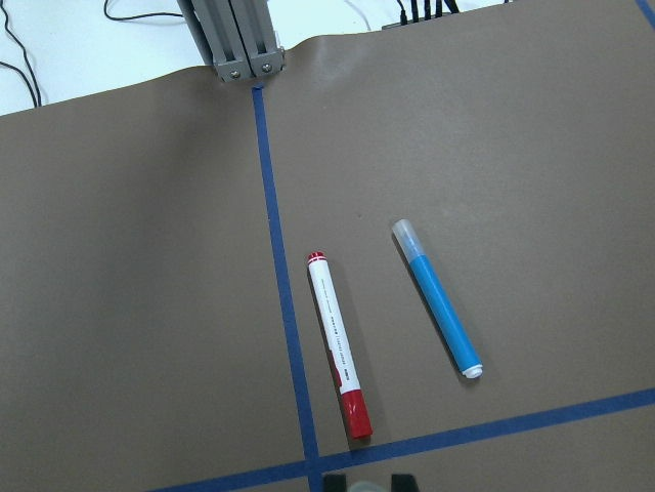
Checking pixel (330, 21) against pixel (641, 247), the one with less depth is pixel (641, 247).
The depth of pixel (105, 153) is forty-eight centimetres.
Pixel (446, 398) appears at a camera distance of thirty-five centimetres.
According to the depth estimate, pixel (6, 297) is forty-three centimetres from the camera.
